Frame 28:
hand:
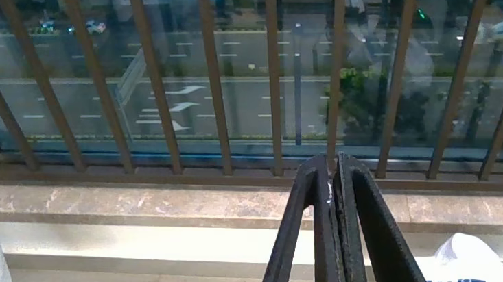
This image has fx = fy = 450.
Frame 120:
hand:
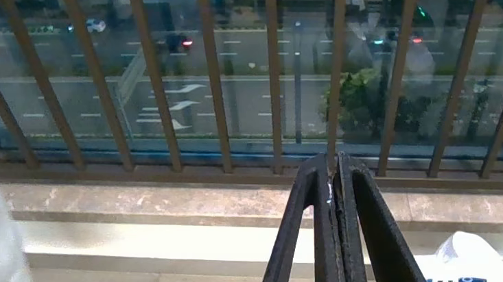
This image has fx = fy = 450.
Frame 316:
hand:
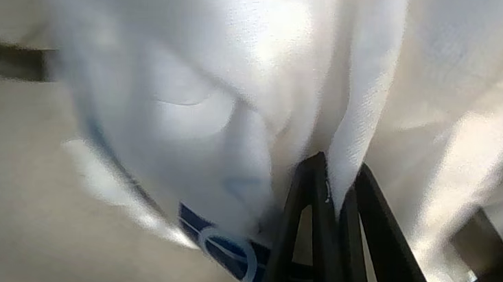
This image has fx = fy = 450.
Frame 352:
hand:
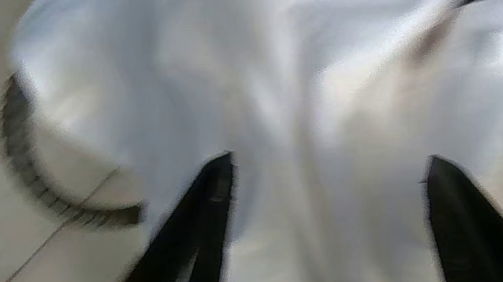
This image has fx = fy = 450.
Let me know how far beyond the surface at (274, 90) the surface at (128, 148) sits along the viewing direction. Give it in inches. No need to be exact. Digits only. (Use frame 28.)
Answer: 7
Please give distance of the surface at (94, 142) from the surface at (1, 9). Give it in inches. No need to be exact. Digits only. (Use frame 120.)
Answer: 14
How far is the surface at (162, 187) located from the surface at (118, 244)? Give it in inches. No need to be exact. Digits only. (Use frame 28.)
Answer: 9
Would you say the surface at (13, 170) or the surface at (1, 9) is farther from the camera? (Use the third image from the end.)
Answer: surface at (13, 170)
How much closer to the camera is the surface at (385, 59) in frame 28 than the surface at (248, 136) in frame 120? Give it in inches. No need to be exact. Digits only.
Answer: 7
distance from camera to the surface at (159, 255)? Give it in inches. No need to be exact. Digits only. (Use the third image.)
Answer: 25
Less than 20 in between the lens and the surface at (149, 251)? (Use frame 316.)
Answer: no
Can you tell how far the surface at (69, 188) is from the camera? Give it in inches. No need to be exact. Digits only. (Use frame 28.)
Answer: 47
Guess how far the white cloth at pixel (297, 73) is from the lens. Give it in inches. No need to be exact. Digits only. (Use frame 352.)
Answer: 7
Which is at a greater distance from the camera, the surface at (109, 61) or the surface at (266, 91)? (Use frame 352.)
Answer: surface at (109, 61)
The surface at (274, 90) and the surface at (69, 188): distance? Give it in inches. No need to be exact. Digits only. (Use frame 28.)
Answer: 24
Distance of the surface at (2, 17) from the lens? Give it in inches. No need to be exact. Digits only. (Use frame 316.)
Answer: 20
